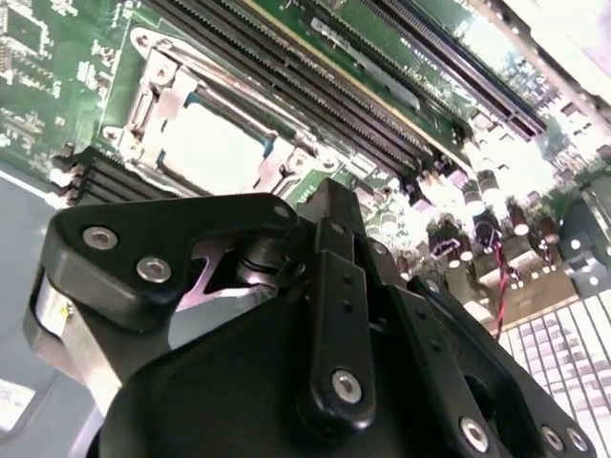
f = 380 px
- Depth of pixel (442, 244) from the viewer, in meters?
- Around 0.193 m.
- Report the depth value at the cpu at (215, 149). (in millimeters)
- About 177 mm from the camera.
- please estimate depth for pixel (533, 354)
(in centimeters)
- 17.1 cm or so.
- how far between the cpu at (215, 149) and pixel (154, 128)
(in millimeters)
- Close to 30 mm.
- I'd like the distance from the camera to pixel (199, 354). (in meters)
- Looks like 0.066 m.
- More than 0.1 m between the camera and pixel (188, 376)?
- No
